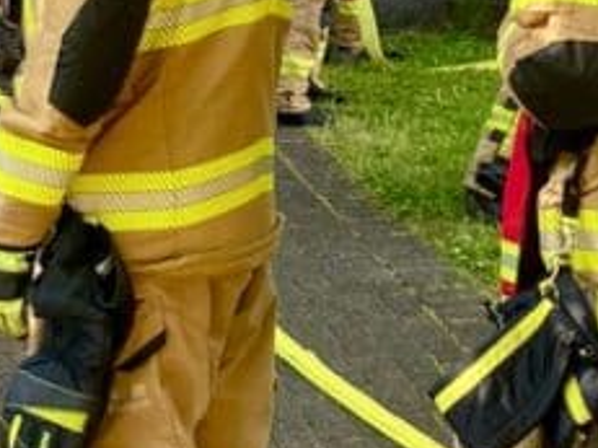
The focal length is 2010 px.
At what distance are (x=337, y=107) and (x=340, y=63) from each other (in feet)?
5.12

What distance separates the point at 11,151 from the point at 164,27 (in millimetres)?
322

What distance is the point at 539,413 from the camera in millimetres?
3145

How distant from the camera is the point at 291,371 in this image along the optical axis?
6221 millimetres

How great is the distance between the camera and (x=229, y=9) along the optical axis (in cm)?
328

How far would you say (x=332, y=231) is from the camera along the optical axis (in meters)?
8.10

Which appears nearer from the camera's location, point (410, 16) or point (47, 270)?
point (47, 270)

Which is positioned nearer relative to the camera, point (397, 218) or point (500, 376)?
point (500, 376)

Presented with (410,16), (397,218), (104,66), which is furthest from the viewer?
(410,16)

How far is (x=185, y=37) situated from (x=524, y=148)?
0.59 meters

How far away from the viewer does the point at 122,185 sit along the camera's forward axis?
3239 millimetres

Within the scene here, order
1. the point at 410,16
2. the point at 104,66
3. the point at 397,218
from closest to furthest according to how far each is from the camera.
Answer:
1. the point at 104,66
2. the point at 397,218
3. the point at 410,16

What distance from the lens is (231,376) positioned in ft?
11.7

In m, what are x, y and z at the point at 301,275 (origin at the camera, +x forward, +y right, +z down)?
(7.43, 0.01, 0.19)

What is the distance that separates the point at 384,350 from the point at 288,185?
8.47 feet

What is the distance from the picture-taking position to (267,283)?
11.8 feet

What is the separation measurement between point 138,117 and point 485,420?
2.41ft

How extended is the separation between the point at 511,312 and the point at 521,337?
68mm

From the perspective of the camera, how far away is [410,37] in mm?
13525

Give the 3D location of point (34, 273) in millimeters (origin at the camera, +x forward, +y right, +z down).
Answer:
(3194, -419, 78)

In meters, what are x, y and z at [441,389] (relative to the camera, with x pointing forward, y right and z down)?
(3.33, 0.23, 0.27)

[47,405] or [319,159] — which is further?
[319,159]

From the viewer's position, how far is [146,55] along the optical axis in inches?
126
